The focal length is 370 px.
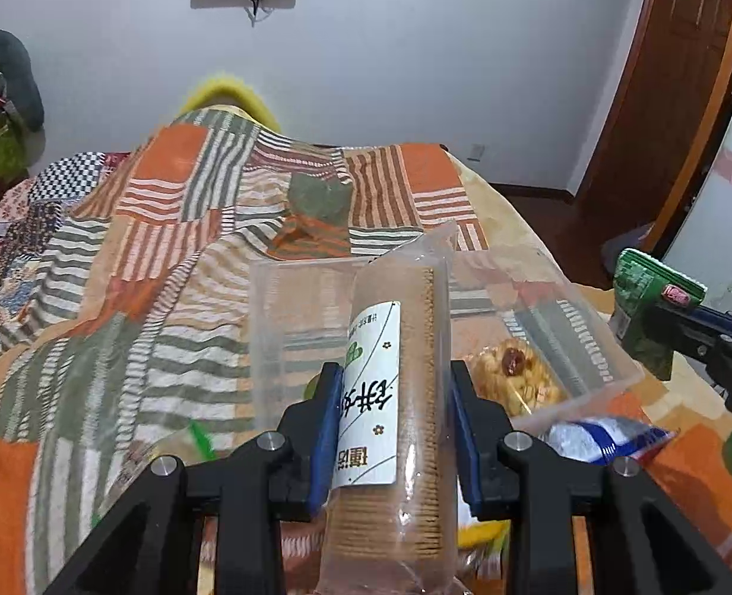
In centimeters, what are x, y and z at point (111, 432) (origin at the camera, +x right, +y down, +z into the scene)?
(-18.6, 9.9, 20.4)

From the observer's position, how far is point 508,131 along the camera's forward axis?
1723mm

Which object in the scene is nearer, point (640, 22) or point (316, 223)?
point (316, 223)

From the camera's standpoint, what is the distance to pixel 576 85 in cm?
157.5

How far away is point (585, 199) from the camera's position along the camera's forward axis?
198.4 centimetres

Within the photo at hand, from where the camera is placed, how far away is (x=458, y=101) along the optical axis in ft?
5.046

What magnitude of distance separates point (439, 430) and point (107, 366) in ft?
0.864

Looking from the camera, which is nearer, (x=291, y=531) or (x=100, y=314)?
(x=291, y=531)

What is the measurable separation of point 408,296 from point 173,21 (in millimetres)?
1515

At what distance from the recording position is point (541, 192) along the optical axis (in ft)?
6.844

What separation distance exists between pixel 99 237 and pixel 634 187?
229.0 cm

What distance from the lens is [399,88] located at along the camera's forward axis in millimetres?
1425

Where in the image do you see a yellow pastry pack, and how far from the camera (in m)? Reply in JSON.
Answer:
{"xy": [515, 376], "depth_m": 0.246}

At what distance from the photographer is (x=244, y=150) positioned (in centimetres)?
64.3

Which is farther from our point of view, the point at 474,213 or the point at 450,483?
the point at 474,213

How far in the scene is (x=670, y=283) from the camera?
0.132 meters

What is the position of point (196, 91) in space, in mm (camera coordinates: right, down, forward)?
(-698, -804, 1175)

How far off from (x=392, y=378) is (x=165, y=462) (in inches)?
2.58

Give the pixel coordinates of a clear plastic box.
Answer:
(271, 323)
